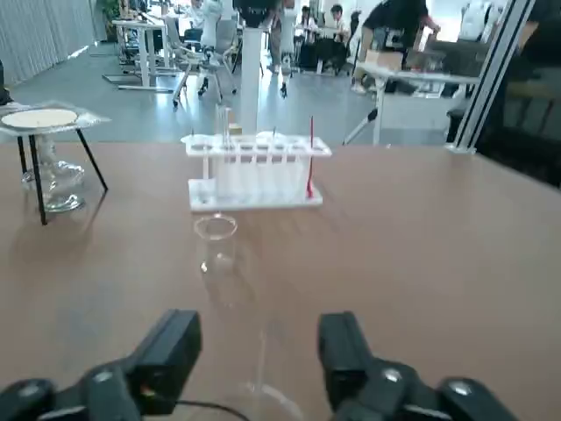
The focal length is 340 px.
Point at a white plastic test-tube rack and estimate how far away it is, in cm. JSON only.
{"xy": [259, 171], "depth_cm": 53.2}
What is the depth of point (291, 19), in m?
2.088
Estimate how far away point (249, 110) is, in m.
2.304
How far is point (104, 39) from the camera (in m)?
7.278
